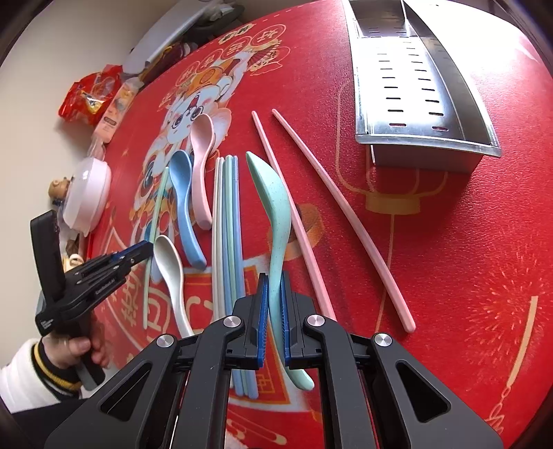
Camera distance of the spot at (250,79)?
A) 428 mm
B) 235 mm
B
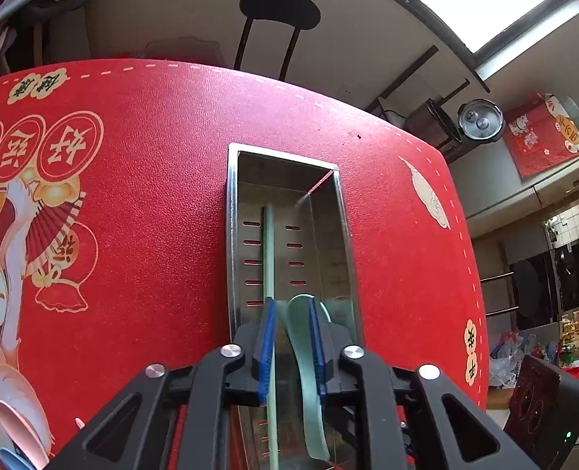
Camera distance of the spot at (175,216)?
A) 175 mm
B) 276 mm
A
